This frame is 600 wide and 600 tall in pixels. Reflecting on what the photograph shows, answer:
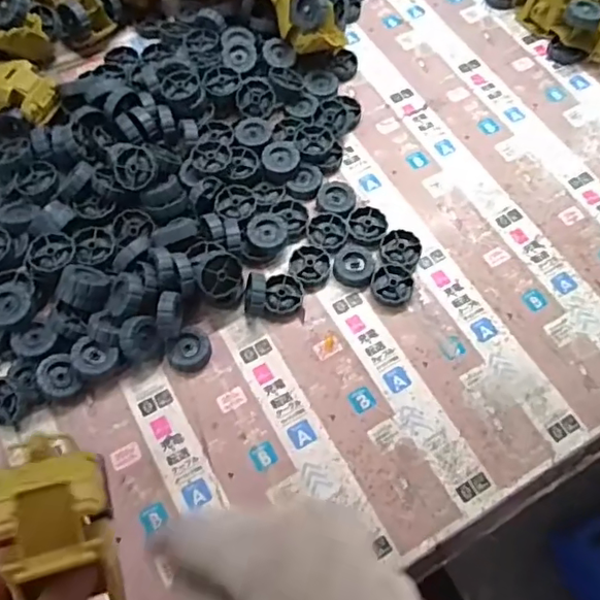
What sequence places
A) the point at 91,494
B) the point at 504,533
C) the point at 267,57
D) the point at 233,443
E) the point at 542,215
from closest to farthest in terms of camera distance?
the point at 91,494 < the point at 233,443 < the point at 542,215 < the point at 267,57 < the point at 504,533

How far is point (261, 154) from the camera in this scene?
58.0cm

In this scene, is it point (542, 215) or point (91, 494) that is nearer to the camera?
point (91, 494)

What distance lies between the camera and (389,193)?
591mm

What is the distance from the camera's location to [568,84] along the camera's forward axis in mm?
656

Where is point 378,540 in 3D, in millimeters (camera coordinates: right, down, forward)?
(61, 186, 444)

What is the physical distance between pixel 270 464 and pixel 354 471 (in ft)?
0.223

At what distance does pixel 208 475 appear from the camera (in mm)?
465

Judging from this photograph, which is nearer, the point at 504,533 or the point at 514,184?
the point at 514,184

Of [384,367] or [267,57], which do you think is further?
[267,57]

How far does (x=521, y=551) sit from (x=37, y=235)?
39.50 inches

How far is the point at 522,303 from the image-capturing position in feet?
1.753

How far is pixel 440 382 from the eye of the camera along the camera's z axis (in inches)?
19.69

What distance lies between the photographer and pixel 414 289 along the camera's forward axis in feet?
1.776

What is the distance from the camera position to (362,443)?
47.7cm

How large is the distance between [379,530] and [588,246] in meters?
0.338

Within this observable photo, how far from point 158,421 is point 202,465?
0.178 ft

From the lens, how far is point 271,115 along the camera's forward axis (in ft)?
2.040

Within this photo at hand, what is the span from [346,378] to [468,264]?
6.56 inches

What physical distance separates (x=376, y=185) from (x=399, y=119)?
0.301 ft

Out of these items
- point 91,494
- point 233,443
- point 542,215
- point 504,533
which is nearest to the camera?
point 91,494

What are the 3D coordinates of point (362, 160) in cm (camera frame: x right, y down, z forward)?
(6.6, -14.6, 60.8)

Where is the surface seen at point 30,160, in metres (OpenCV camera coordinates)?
(-0.262, -0.136, 0.568)
